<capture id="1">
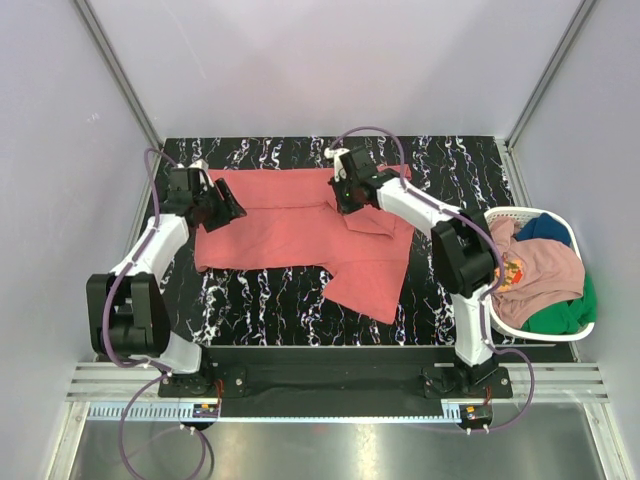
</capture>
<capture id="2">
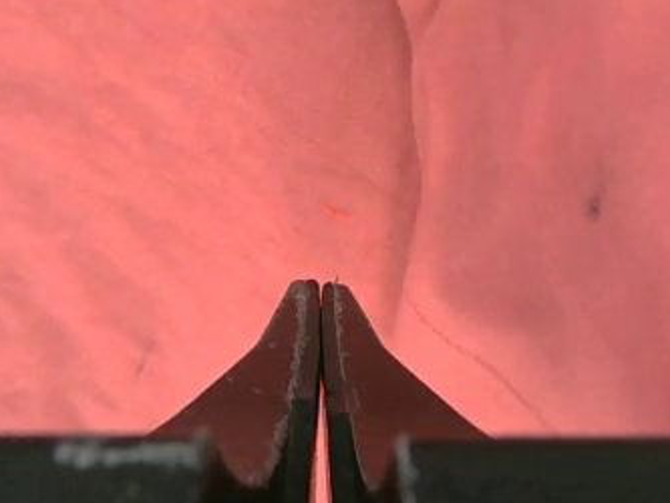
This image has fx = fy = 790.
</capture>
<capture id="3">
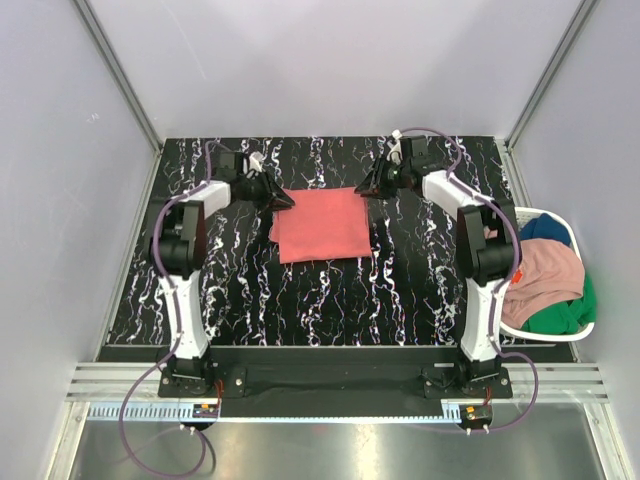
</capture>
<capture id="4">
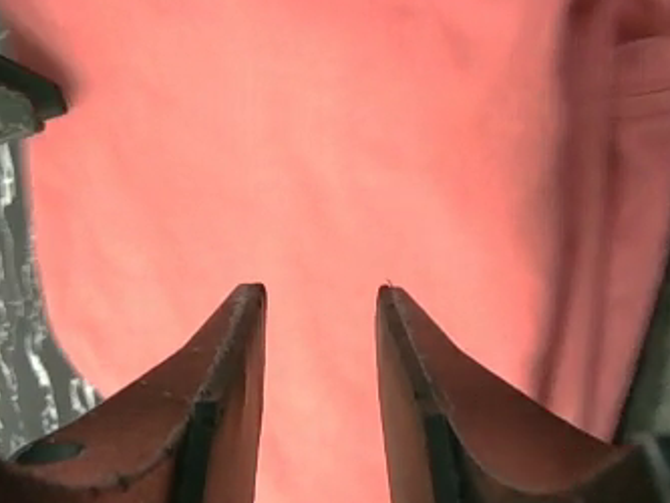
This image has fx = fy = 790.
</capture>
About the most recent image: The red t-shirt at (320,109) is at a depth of 21.2 cm.
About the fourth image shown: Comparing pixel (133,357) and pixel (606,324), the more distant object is pixel (133,357).
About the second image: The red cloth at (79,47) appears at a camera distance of 20.8 cm.
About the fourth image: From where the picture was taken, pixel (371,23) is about 18.7 cm away.
